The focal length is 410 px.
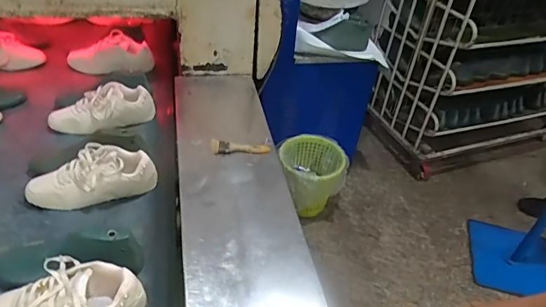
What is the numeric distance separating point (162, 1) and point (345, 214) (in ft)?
3.74

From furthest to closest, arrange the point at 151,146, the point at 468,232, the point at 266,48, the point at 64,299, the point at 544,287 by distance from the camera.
the point at 468,232 > the point at 544,287 > the point at 266,48 > the point at 151,146 > the point at 64,299

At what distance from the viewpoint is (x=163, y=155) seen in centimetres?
116.3

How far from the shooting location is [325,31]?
150.3cm

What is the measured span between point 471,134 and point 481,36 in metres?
0.54

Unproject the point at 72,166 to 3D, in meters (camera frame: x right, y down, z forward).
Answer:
(-0.414, 0.027, 0.844)

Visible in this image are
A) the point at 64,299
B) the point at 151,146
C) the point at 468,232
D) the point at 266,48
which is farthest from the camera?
the point at 468,232

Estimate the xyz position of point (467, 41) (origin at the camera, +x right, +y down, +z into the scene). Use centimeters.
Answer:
(72.7, -41.8, 152.6)

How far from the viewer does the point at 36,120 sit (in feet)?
3.48

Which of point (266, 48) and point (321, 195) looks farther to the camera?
point (321, 195)

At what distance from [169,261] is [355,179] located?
1257mm

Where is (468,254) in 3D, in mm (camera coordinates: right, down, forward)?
(792, 408, 1656)

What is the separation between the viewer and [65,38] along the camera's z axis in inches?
53.69

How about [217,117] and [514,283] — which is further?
[514,283]

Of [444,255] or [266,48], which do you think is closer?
[266,48]

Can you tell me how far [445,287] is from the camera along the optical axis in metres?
1.53

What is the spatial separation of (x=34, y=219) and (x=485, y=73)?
5.369 feet

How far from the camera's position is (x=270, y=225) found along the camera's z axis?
80.8 centimetres

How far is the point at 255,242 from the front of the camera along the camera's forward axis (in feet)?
2.56

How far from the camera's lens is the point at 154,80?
1.29 m

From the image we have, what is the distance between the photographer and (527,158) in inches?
81.12

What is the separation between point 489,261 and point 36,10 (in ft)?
5.79

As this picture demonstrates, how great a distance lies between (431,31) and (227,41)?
91.6cm
